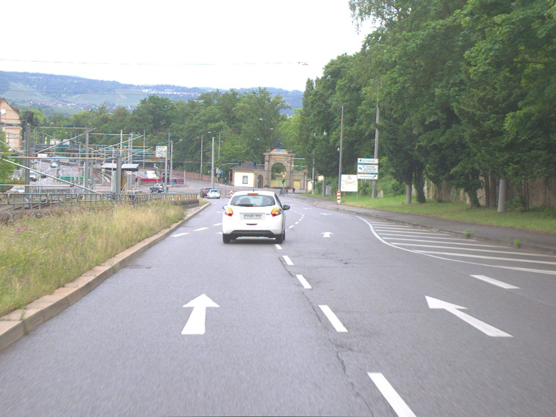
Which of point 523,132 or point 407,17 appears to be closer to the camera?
point 523,132

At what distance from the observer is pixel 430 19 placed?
62.5 metres

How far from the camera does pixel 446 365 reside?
33.8ft

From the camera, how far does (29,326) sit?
38.4 ft

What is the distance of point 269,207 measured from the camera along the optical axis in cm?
3204

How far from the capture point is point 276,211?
32044 millimetres

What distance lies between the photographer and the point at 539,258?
26307 mm

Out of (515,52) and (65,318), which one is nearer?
(65,318)

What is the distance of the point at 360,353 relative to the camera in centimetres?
1088

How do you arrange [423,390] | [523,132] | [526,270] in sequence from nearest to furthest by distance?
[423,390]
[526,270]
[523,132]

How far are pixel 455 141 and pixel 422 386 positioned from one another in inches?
2230

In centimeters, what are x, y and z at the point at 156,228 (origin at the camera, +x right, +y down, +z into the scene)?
(-345, 56, 3367)

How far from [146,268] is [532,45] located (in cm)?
2386

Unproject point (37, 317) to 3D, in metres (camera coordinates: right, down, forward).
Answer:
(-2.47, 1.11, 12.18)

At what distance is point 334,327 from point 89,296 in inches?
187

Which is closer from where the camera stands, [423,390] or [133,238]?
[423,390]

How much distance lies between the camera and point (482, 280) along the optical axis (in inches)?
798

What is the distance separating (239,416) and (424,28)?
6106 centimetres

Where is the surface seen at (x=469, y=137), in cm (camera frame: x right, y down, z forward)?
(962, -354, 5985)

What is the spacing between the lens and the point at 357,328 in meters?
12.9

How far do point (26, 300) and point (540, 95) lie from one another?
29.8 metres

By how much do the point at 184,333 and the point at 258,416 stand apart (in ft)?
13.9

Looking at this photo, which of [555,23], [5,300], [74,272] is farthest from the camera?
[555,23]
